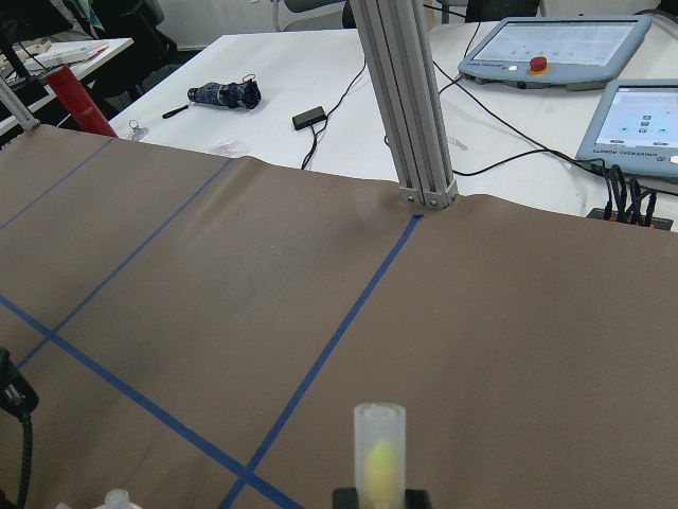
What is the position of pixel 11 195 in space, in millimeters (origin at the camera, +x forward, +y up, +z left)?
(1057, 124, 712)

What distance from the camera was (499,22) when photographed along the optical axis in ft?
3.503

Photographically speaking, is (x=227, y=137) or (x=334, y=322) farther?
(x=227, y=137)

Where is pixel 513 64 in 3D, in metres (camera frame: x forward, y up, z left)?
(0.936, 0.362, -0.334)

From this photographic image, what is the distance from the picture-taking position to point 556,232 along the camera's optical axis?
20.93 inches

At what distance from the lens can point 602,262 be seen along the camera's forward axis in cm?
48.9

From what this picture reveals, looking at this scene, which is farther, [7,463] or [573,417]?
[7,463]

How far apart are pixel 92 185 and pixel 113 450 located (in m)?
0.619

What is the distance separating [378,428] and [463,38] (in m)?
1.165

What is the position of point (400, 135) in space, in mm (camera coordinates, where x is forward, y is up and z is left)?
(558, 134, -71)

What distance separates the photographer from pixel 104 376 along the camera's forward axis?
1.948 ft

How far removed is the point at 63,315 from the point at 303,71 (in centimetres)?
86.9

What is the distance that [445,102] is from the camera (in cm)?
97.5

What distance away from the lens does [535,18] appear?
103.0 cm

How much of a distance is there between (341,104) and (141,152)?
44.2cm

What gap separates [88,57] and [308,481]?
210.6cm

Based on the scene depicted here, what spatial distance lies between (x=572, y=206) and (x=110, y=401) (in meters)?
0.650

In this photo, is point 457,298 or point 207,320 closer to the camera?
point 457,298

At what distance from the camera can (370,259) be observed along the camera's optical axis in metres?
0.591

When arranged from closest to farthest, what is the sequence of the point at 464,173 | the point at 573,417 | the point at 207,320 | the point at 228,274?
the point at 573,417 < the point at 207,320 < the point at 228,274 < the point at 464,173

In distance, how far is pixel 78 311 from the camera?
27.52 inches

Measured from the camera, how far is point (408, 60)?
48.0cm

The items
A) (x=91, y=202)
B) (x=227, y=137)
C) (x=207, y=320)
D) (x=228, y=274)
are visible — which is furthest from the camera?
(x=227, y=137)
